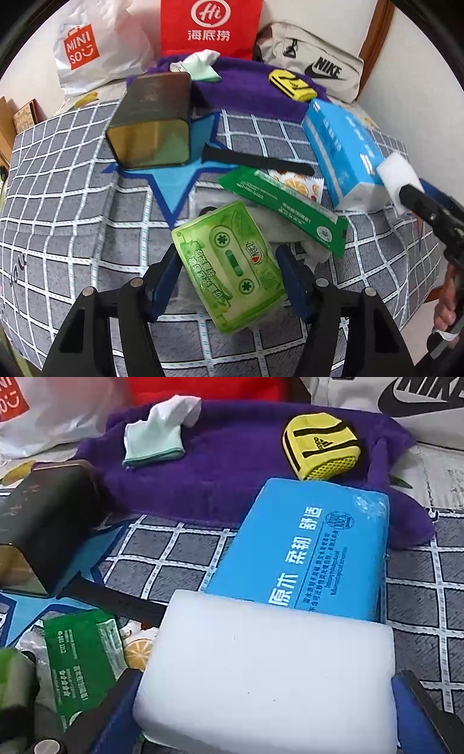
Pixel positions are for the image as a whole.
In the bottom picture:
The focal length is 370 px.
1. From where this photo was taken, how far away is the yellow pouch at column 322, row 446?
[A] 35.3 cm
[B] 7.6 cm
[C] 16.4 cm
A
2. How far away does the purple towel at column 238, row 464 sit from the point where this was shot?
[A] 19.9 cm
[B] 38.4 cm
B
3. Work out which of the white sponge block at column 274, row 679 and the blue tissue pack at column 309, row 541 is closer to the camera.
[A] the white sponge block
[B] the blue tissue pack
A
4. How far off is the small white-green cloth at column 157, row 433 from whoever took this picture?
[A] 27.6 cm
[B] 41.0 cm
B
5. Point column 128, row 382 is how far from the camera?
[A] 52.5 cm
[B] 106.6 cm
A
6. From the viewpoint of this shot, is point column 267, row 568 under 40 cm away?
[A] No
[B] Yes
B
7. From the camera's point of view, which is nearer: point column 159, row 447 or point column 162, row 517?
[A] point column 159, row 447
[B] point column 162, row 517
B
